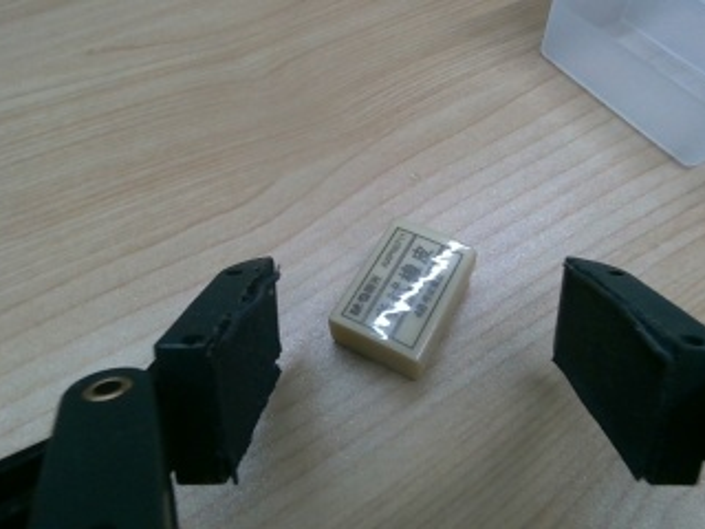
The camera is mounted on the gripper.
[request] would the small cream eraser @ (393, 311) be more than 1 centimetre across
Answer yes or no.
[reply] yes
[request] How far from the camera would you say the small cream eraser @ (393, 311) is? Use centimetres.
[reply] 10.5 centimetres or so.
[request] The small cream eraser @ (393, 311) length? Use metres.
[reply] 0.033 metres.
